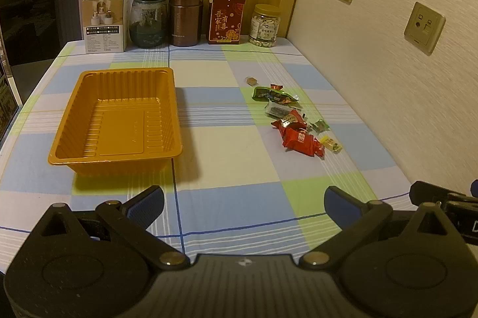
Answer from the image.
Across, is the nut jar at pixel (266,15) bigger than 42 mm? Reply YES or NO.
YES.
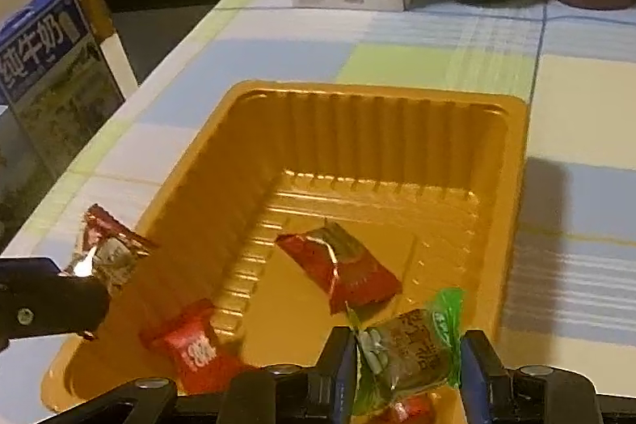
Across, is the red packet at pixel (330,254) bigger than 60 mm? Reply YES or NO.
NO.
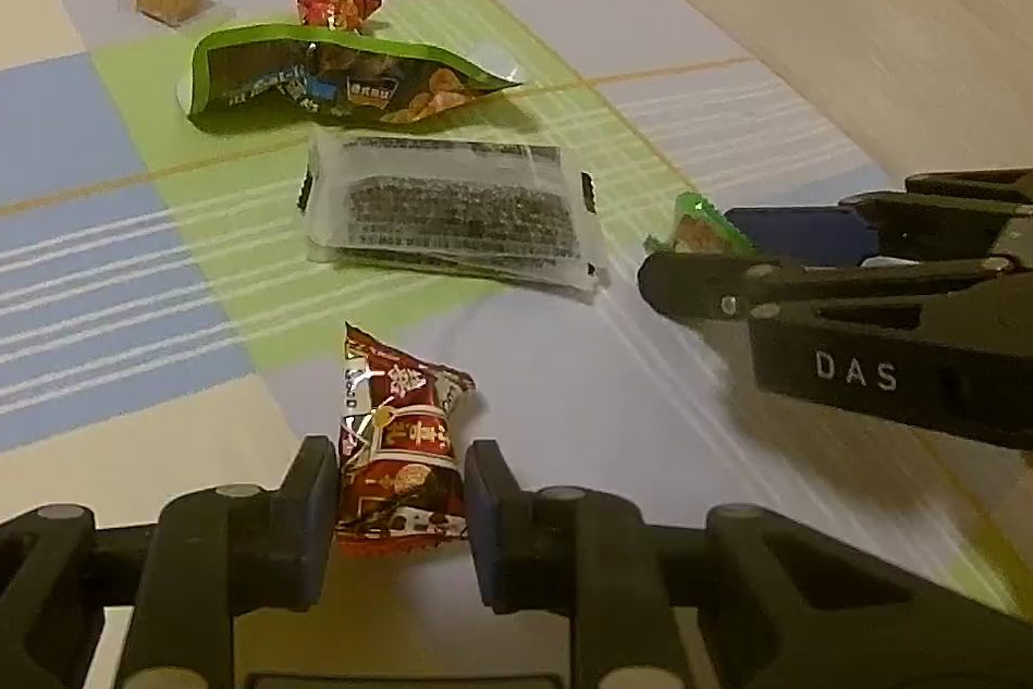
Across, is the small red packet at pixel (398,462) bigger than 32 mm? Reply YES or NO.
NO.
